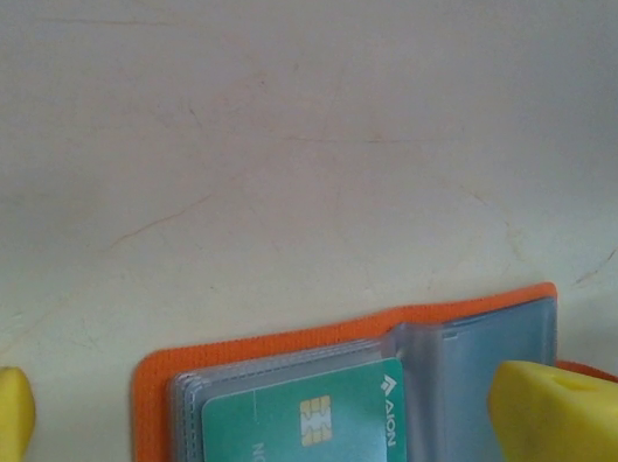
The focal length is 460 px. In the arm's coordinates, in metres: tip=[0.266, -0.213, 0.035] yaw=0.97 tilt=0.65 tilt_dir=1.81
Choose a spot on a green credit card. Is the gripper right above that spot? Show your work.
Green credit card: at (309, 439)
Where the gripper would land: (237, 373)
Gap right in the image ~ 0.017 m
Gap up in the image ~ -0.018 m
Image right, in the arm's axes = (cos(yaw), sin(yaw)) = (cos(0.97), sin(0.97)) = (0.565, 0.825)
Image up, in the arm's axes = (-sin(yaw), cos(yaw)) = (-0.825, 0.565)
Move = gap right * image right + gap up * image up = 0.017 * (0.565, 0.825) + (-0.018) * (-0.825, 0.565) = (0.024, 0.004) m
Goal = tip + move = (0.266, -0.213) + (0.024, 0.004) = (0.290, -0.209) m
Distance to move = sqrt(0.024**2 + 0.004**2) = 0.024 m
Lined up (within 0.02 m)? 0.024 >= 0.02, so no
